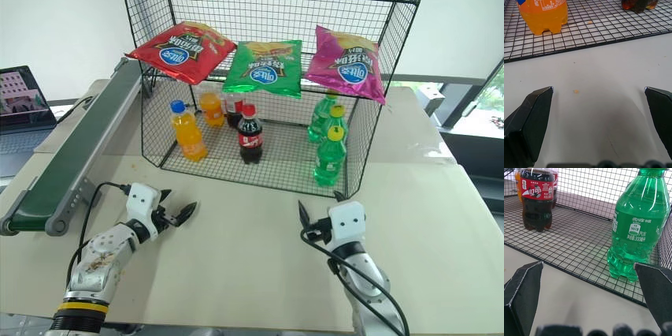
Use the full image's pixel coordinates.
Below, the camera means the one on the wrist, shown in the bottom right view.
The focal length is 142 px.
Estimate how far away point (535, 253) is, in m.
0.231
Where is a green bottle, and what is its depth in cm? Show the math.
Position in the image: (640, 225)
Edge pixels: (614, 214), (663, 227)
Span in pixels = √((663 − 614)² + (227 − 214)²) = 51 px
Real span ≈ 5.9 cm
Depth = focal length × real span / span in pixels = 142 × 5.9 / 51 = 16.4 cm
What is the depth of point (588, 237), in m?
0.306
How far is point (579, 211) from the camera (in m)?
0.437
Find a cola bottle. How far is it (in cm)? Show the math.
Position in the image: (537, 199)
Edge pixels: (522, 198), (552, 198)
Span in pixels = 552 − 522 = 30 px
Real span ≈ 5.9 cm
Depth = focal length × real span / span in pixels = 142 × 5.9 / 30 = 27.9 cm
